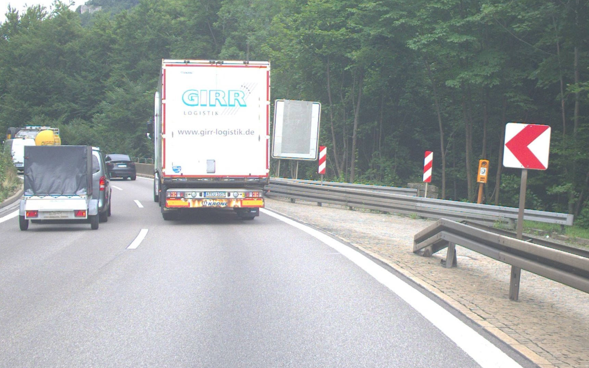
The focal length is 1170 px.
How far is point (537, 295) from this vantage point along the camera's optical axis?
14789 mm

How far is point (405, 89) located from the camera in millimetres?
58425

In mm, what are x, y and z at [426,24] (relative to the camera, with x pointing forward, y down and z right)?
(48765, -6576, 5490)

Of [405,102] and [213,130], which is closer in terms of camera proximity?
[213,130]

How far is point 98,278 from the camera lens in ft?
50.4

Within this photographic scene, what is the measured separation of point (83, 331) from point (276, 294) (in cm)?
346

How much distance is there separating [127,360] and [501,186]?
43.1m

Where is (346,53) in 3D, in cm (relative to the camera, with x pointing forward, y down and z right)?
(5743, -633, 252)

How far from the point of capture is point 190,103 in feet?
88.3

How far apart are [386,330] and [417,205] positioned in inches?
1110

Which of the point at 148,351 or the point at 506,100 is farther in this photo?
the point at 506,100

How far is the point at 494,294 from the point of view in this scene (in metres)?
13.8

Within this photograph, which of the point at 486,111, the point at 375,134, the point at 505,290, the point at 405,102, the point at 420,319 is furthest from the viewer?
the point at 405,102

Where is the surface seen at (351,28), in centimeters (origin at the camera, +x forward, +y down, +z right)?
(4933, -649, 241)

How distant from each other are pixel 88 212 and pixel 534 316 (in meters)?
14.1

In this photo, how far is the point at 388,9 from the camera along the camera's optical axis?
153ft

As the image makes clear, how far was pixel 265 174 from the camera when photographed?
2719 centimetres

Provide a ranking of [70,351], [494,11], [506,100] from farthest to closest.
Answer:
[506,100] > [494,11] > [70,351]

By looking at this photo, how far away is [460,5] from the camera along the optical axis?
45666mm

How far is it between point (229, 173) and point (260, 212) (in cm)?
286

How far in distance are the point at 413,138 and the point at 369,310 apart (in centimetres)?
5438

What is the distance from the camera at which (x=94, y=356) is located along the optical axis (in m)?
9.20

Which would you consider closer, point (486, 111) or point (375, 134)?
point (486, 111)
